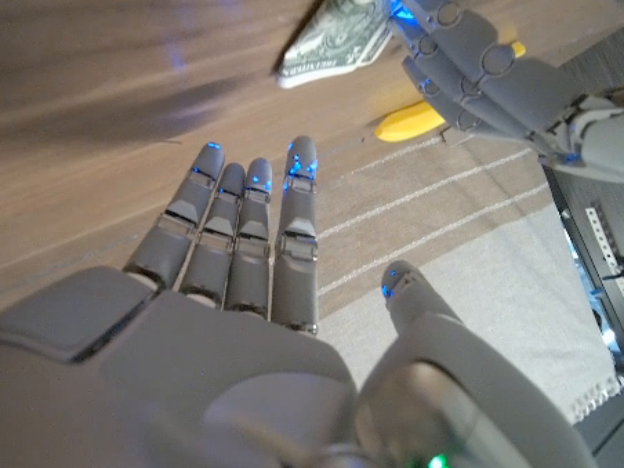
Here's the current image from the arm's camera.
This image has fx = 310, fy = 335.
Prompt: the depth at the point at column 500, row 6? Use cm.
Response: ~24.3 cm

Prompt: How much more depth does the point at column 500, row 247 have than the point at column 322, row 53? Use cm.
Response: ~74.3 cm

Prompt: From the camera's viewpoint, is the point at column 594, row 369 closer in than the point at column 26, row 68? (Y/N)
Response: N

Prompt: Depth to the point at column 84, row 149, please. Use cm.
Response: ~14.6 cm

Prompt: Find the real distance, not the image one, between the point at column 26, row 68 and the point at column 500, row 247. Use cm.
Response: ~102.1 cm

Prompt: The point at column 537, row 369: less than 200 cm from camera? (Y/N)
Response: Y

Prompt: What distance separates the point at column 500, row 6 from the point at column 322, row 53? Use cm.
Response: ~16.1 cm

